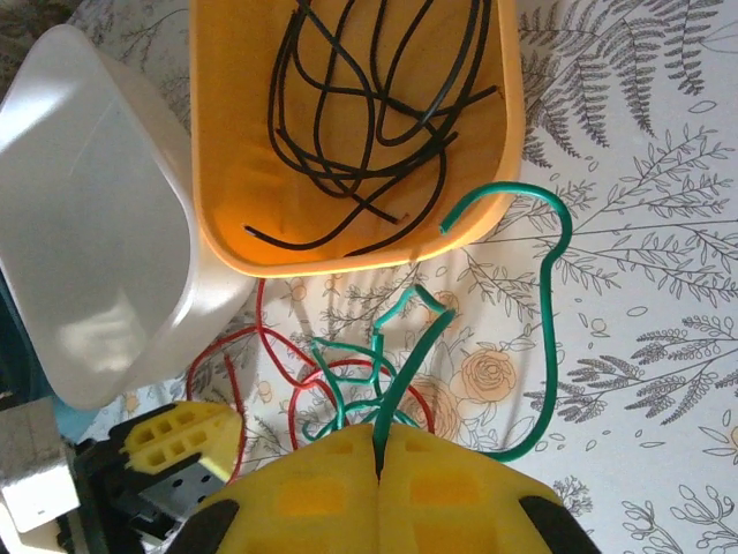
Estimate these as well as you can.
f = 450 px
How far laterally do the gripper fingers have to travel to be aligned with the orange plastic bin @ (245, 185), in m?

About 0.071 m to the left.

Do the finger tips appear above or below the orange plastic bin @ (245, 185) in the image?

The finger tips appear below the orange plastic bin @ (245, 185) in the image.

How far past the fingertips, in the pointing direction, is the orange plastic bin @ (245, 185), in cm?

18.2 cm forward.

